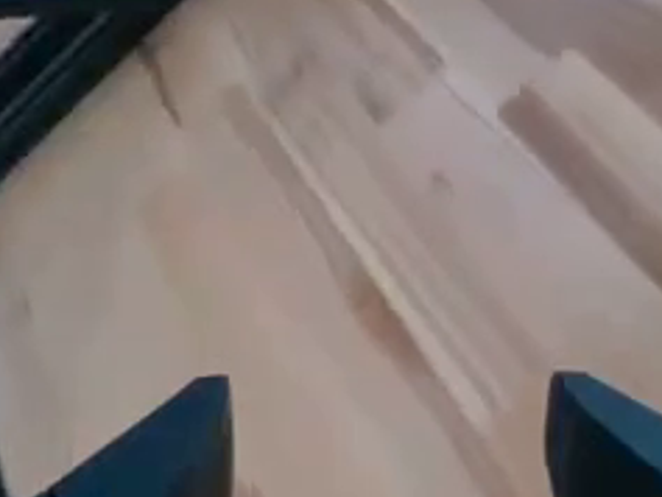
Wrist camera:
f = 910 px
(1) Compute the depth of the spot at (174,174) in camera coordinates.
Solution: 502 mm
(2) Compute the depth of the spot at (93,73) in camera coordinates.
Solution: 567 mm
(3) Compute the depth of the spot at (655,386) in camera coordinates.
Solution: 330 mm
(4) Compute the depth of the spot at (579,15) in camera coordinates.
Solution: 408 mm
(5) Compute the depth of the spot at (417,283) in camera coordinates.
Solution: 395 mm
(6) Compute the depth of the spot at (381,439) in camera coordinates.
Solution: 375 mm
